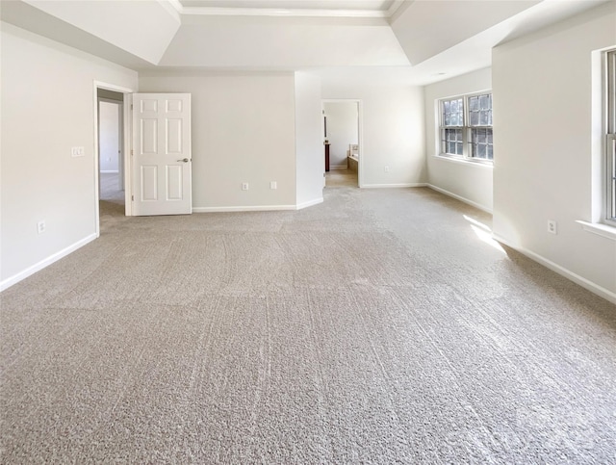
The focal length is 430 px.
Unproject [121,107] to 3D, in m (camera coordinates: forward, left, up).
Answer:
(8.77, 3.81, 2.56)

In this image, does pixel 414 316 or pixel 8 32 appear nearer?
pixel 414 316

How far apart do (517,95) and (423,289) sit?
7.79ft

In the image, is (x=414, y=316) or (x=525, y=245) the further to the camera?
(x=525, y=245)

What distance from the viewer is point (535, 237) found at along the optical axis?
421 cm

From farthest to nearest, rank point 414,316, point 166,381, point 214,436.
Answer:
point 414,316 → point 166,381 → point 214,436

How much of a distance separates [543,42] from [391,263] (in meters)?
2.42

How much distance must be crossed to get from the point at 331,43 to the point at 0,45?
12.4ft

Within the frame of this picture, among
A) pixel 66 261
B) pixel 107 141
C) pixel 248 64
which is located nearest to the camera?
pixel 66 261

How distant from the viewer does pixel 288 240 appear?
5168mm

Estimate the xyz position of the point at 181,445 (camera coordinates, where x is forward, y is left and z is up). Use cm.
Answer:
(172, 51, -85)

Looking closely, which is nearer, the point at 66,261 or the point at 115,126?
the point at 66,261

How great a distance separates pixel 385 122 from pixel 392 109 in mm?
317

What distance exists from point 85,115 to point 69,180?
2.76ft

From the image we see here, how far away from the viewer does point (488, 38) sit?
4.39 meters

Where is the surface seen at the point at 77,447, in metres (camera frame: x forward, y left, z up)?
(1.71, 0.92, -0.85)

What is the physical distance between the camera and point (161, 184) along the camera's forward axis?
6754mm

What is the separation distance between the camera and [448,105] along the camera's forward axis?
8.65 m

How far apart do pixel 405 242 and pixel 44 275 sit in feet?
12.1

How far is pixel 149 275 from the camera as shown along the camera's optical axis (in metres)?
3.89

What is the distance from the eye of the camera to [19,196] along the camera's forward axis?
3807mm

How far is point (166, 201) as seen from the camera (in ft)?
22.3

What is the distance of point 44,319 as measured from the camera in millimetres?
2941
